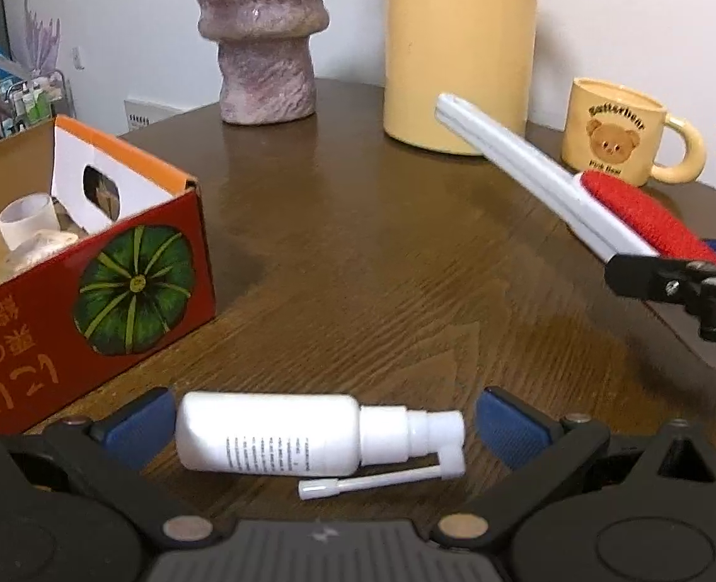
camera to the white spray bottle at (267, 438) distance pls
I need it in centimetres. Around 14.4 cm.
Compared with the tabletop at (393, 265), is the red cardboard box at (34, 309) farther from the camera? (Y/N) N.
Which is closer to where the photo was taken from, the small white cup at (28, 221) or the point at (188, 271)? The point at (188, 271).
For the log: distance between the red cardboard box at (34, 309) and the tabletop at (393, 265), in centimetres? Around 18.4 cm.
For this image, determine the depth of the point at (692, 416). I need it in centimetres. Around 17.4 cm.
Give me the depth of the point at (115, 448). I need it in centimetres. Around 9.5 cm.
